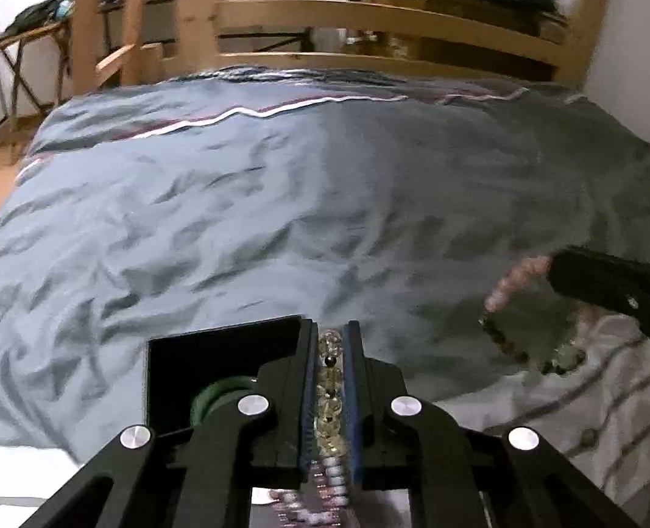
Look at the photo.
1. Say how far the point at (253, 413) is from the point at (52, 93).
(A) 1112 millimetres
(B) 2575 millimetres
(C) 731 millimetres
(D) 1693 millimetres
(B) 2575 millimetres
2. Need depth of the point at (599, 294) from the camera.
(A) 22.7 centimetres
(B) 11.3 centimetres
(B) 11.3 centimetres
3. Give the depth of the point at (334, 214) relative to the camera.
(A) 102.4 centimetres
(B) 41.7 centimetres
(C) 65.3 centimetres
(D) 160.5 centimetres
(B) 41.7 centimetres
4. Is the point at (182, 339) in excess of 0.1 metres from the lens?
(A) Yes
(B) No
(A) Yes
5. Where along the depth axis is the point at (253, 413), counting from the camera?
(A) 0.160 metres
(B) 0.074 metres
(B) 0.074 metres
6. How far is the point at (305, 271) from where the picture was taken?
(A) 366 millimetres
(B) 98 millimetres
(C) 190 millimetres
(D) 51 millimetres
(A) 366 millimetres
